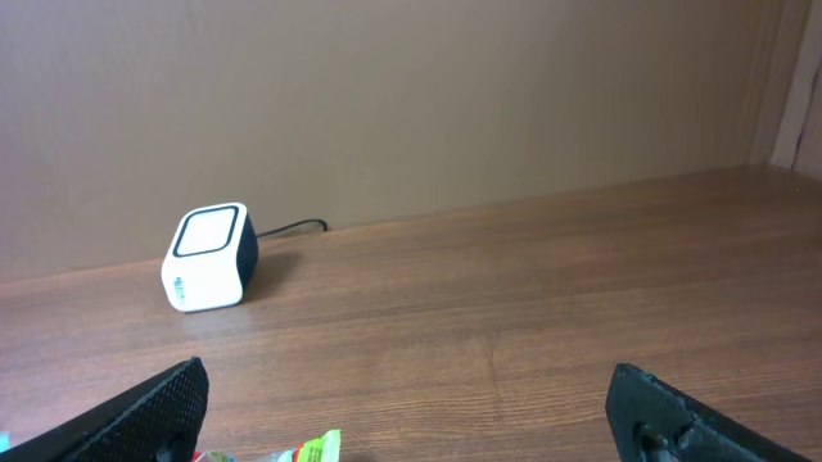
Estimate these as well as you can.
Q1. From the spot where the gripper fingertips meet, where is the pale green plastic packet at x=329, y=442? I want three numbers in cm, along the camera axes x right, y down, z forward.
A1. (-4.8, 9.8, 16.3)

